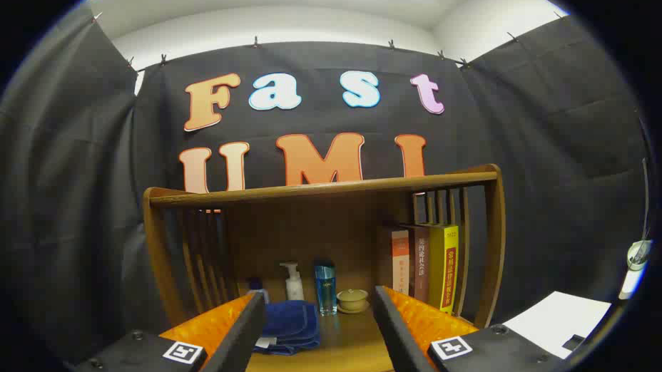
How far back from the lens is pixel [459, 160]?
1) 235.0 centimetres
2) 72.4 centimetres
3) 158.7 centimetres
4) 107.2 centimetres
4
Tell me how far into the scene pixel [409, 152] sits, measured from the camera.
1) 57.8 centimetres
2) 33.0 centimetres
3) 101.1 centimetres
3
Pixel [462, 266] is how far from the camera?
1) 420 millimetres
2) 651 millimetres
1
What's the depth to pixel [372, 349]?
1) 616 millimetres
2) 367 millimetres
2
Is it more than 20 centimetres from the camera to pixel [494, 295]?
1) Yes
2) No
1
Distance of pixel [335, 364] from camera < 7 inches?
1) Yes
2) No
2
